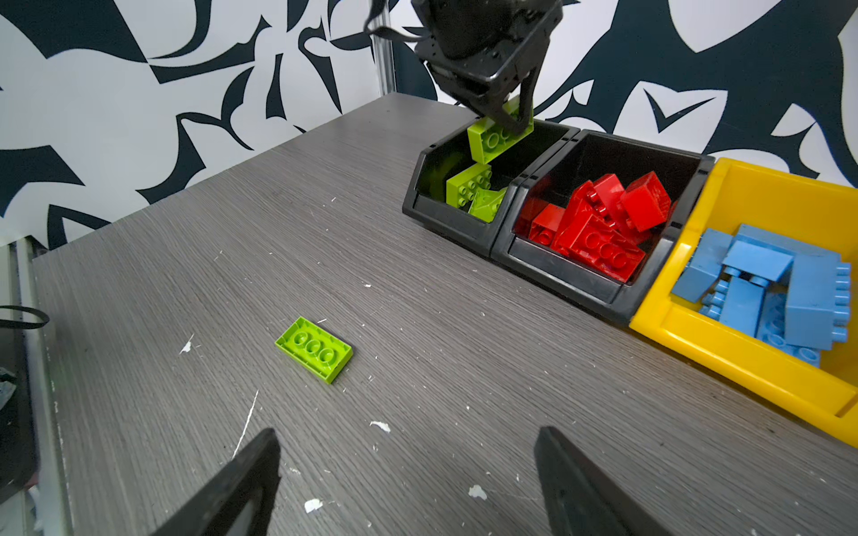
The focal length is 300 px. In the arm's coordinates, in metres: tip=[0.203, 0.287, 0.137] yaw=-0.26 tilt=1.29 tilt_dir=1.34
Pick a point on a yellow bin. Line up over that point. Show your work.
Yellow bin: at (743, 366)
Spot straight below the gripper: (434, 525)
Gap right in the image ≈ 0.206 m
Gap up in the image ≈ 0.065 m
Image right, in the arm's axes = (cos(yaw), sin(yaw)) = (cos(-0.26), sin(-0.26)) = (0.966, -0.257)
Image up, in the arm's axes = (-sin(yaw), cos(yaw)) = (0.257, 0.966)
Move = gap right · image right + gap up · image up = 0.206 · (0.966, -0.257) + 0.065 · (0.257, 0.966) = (0.216, 0.010) m
Target = tip + move = (0.203, 0.287) + (0.216, 0.010) = (0.419, 0.297) m
Length of the move = √(0.216² + 0.010²) = 0.216 m
Lined up before the move (within 0.02 m)? 0.216 ≥ 0.02, so no
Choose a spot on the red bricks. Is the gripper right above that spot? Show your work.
Red bricks: at (599, 222)
Spot straight below the gripper: (434, 525)
Gap right in the image ≈ 0.157 m
Gap up in the image ≈ 0.174 m
Image right, in the arm's axes = (cos(yaw), sin(yaw)) = (cos(-0.26), sin(-0.26)) = (0.966, -0.257)
Image up, in the arm's axes = (-sin(yaw), cos(yaw)) = (0.257, 0.966)
Move = gap right · image right + gap up · image up = 0.157 · (0.966, -0.257) + 0.174 · (0.257, 0.966) = (0.196, 0.128) m
Target = tip + move = (0.203, 0.287) + (0.196, 0.128) = (0.399, 0.415) m
Length of the move = √(0.196² + 0.128²) = 0.234 m
Lined up (within 0.02 m)? 0.234 ≥ 0.02, so no
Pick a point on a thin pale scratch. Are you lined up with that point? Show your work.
Thin pale scratch: at (247, 420)
Spot straight below the gripper: (434, 525)
Gap right in the image ≈ -0.141 m
Gap up in the image ≈ 0.065 m
Image right, in the arm's axes = (cos(yaw), sin(yaw)) = (cos(-0.26), sin(-0.26)) = (0.966, -0.257)
Image up, in the arm's axes = (-sin(yaw), cos(yaw)) = (0.257, 0.966)
Move = gap right · image right + gap up · image up = -0.141 · (0.966, -0.257) + 0.065 · (0.257, 0.966) = (-0.120, 0.099) m
Target = tip + move = (0.203, 0.287) + (-0.120, 0.099) = (0.083, 0.386) m
Length of the move = √((-0.120)² + 0.099²) = 0.156 m
Lined up (within 0.02 m)? 0.156 ≥ 0.02, so no
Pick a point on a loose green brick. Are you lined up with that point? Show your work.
Loose green brick: at (314, 349)
Spot straight below the gripper: (434, 525)
Gap right in the image ≈ -0.096 m
Gap up in the image ≈ 0.116 m
Image right, in the arm's axes = (cos(yaw), sin(yaw)) = (cos(-0.26), sin(-0.26)) = (0.966, -0.257)
Image up, in the arm's axes = (-sin(yaw), cos(yaw)) = (0.257, 0.966)
Move = gap right · image right + gap up · image up = -0.096 · (0.966, -0.257) + 0.116 · (0.257, 0.966) = (-0.063, 0.137) m
Target = tip + move = (0.203, 0.287) + (-0.063, 0.137) = (0.140, 0.424) m
Length of the move = √((-0.063)² + 0.137²) = 0.151 m
Lined up (within 0.02 m)? 0.151 ≥ 0.02, so no
